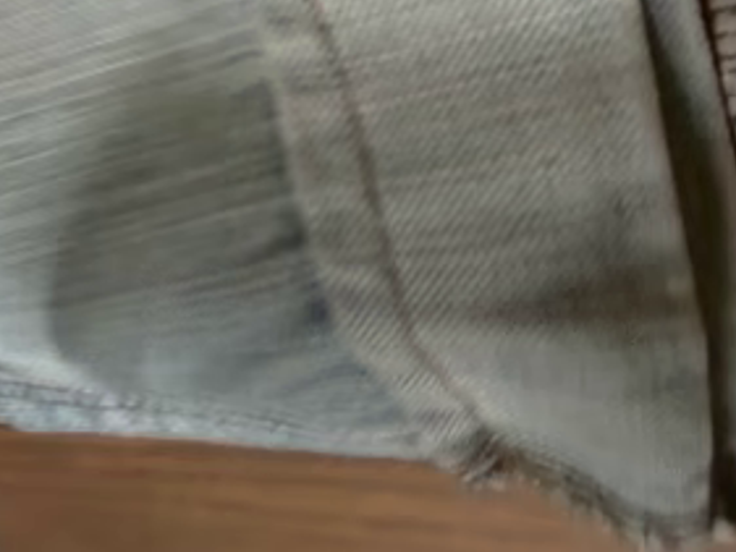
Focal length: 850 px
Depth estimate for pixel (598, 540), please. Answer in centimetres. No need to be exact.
14
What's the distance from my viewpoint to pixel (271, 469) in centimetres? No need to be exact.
17
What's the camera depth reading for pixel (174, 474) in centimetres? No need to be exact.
19
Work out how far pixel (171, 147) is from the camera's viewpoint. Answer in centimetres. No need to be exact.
10
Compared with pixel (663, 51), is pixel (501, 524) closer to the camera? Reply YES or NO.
NO
